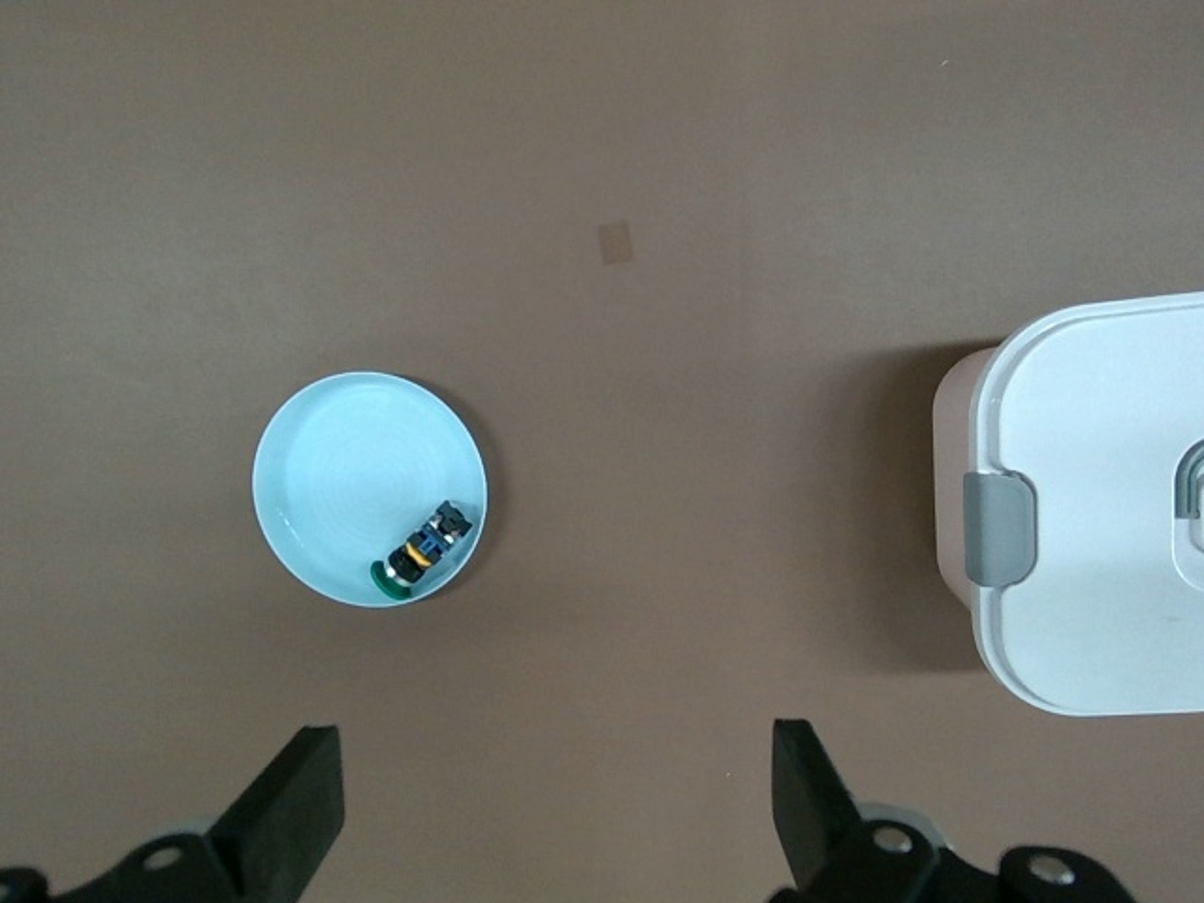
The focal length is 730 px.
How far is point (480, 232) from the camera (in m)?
0.546
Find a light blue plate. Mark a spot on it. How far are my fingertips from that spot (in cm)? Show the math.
Where the fingertips would meet: at (562, 735), depth ≈ 16.4 cm
Light blue plate: at (362, 452), depth ≈ 57.2 cm
Ahead = object depth - fingertip depth = 57.2 - 16.4 = 40.8 cm
Right of the fingertips ≈ -18.3 cm
Down from the fingertips ≈ -6.8 cm
Straight-line distance = sqrt(ahead^2 + right^2 + down^2) = sqrt(40.8^2 + (-18.3)^2 + (-6.8)^2) = 45.2 cm
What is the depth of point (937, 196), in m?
0.524
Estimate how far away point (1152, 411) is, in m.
0.393
